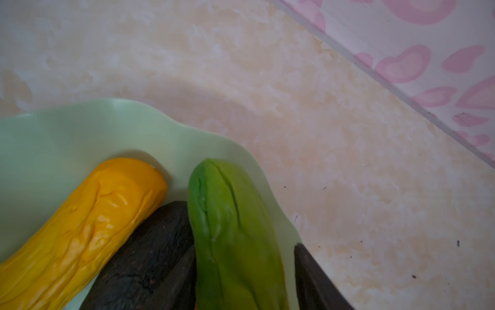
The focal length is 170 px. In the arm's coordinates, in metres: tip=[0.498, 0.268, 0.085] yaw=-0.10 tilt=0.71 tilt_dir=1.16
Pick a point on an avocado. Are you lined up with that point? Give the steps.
Avocado: at (150, 241)
Where the gripper would land if lowered vertically: (243, 254)
Error right in the picture ≈ -0.053 m
Error up in the picture ≈ 0.004 m
Picture right, in the arm's axes = (cos(yaw), sin(yaw)) = (cos(-0.10), sin(-0.10)) = (0.995, -0.100)
Picture up, in the arm's axes = (-sin(yaw), cos(yaw)) = (0.100, 0.995)
Move = error right · picture right + error up · picture up = -0.053 · (0.995, -0.100) + 0.004 · (0.100, 0.995) = (-0.052, 0.009) m
Goal = tip + move = (0.498, 0.268) + (-0.052, 0.009) = (0.446, 0.277) m
Length of the move = √((-0.052)² + 0.009²) = 0.053 m
Lined up (within 0.02 m)? 0.053 ≥ 0.02, so no
